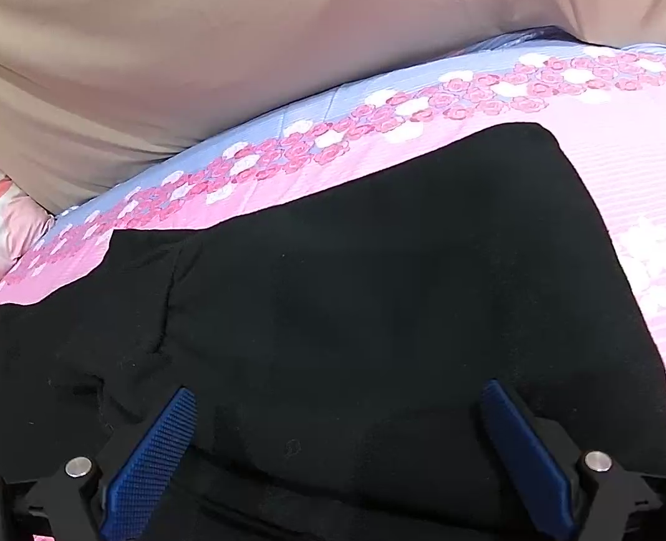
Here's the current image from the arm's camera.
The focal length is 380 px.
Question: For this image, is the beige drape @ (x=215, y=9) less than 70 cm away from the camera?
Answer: Yes.

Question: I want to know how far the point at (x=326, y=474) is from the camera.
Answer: I'd say 12.2 cm.

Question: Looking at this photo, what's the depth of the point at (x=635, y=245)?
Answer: Depth: 15.7 cm.

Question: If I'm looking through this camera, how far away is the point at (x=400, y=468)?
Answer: 11.3 cm from the camera.

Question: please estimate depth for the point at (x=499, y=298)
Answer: Around 14.5 cm.

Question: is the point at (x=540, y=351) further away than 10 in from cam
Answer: No.

